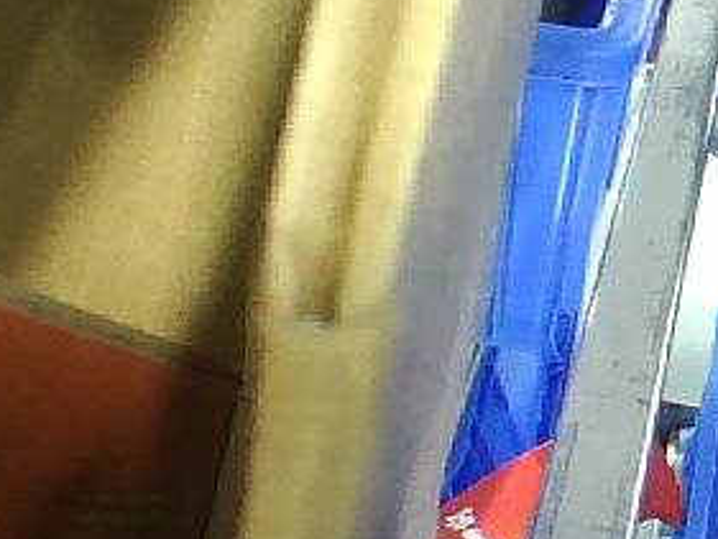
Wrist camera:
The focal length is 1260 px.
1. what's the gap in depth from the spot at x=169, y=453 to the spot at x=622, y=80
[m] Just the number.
0.361
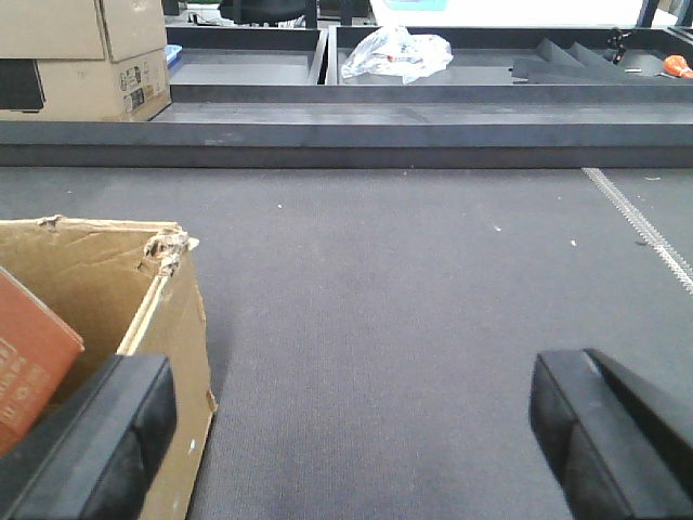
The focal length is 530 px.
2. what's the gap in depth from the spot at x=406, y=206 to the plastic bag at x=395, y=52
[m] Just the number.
0.736
